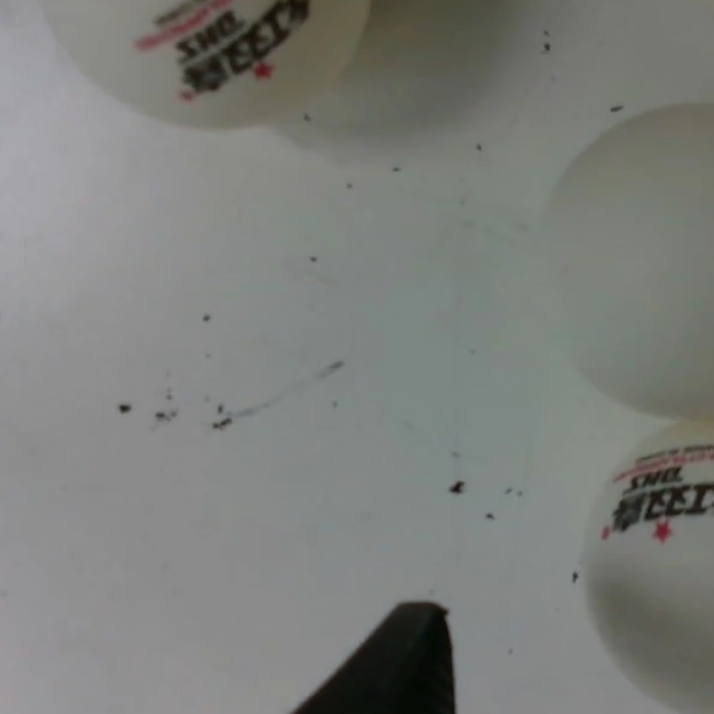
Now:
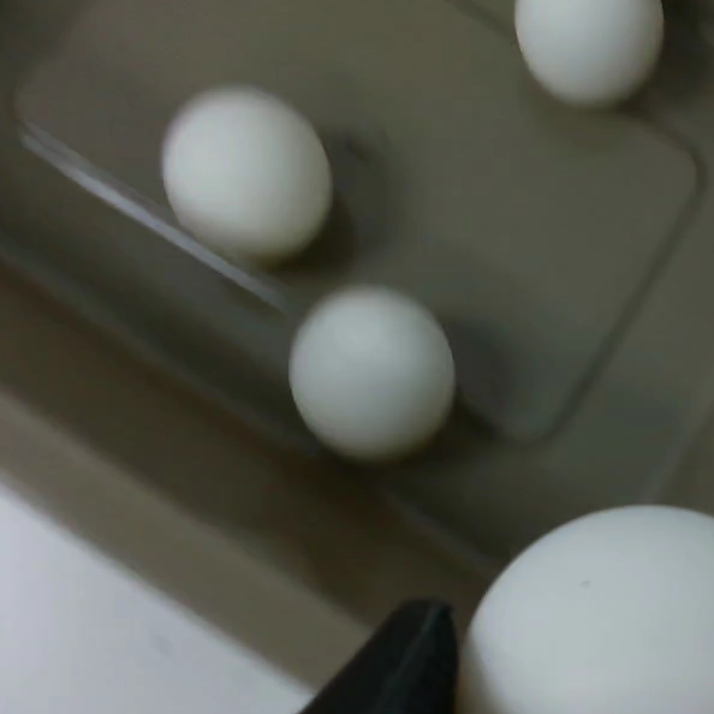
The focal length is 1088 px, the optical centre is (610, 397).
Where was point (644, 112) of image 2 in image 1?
out of view
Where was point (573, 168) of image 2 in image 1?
out of view
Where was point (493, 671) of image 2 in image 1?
moved
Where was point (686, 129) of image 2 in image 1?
out of view
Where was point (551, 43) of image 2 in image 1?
out of view
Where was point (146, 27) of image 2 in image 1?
out of view
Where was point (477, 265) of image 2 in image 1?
out of view
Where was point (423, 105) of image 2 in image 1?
out of view
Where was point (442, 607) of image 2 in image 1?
on the gripper
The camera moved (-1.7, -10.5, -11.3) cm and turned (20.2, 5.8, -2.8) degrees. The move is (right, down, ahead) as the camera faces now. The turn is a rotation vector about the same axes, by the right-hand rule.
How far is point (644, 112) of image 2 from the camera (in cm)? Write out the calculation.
Same point in image 1: out of view, so can't triangulate
Depth by eye ≈ 31.0 cm
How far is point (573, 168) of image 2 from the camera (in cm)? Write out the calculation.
Same point in image 1: out of view, so can't triangulate
Depth by eye ≈ 30.5 cm
